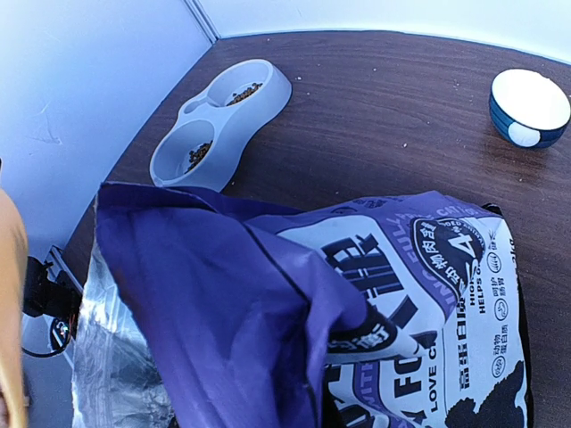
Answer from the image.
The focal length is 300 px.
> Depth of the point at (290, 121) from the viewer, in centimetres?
46.9 centimetres
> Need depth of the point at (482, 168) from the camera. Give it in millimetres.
319 millimetres
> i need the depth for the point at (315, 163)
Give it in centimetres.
41.0 centimetres
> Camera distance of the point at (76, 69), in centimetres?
50.8 centimetres
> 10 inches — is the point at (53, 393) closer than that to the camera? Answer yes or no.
No
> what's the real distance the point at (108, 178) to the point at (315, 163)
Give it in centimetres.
48.7 centimetres
